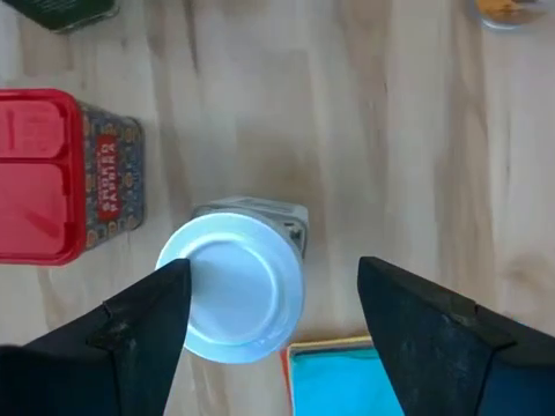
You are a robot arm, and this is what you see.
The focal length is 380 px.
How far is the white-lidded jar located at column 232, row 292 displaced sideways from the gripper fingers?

0.011 m to the left

